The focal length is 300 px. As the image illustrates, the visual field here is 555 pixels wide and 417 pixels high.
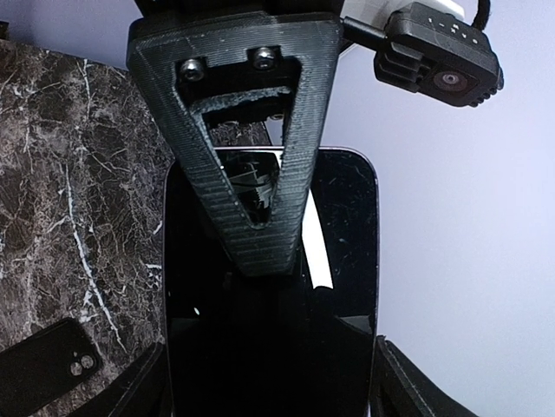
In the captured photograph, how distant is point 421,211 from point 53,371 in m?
0.671

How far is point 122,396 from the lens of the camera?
6.1 cm

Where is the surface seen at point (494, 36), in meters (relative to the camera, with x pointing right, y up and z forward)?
(0.492, 0.377, 0.442)

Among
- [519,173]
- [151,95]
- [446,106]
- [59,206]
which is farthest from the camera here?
[446,106]

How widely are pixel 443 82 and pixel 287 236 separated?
0.313 feet

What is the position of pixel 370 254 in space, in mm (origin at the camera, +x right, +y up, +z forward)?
(32, -14, 90)

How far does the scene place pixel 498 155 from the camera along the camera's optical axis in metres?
0.455

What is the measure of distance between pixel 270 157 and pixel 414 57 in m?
0.071

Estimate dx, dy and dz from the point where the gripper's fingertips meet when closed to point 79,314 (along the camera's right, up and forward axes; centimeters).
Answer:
(-23.8, -8.0, 21.0)

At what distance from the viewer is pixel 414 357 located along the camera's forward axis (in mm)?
530

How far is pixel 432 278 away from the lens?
20.93 inches

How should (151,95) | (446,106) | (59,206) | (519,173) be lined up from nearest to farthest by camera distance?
(151,95) < (59,206) < (519,173) < (446,106)

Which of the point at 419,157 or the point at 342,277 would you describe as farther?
the point at 419,157

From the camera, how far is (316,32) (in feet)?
0.238

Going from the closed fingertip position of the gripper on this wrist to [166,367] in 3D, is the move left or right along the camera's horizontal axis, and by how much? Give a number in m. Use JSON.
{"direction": "left", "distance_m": 0.036}

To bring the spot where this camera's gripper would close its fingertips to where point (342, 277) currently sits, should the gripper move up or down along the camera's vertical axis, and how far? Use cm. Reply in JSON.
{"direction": "up", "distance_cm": 3.1}

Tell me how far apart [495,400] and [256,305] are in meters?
0.659

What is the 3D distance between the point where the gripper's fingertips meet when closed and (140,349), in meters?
0.330

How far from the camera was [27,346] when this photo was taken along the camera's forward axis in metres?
0.235

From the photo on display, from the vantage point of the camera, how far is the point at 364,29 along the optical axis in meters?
0.097

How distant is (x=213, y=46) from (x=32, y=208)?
0.384 metres

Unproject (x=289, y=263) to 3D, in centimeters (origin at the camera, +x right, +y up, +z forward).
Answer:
(0.6, -1.6, 8.8)

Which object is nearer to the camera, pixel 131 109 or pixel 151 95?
pixel 151 95

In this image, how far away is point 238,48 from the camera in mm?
75

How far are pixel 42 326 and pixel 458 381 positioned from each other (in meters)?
0.722

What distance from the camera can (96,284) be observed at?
13.35 inches

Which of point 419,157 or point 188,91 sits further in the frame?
point 419,157
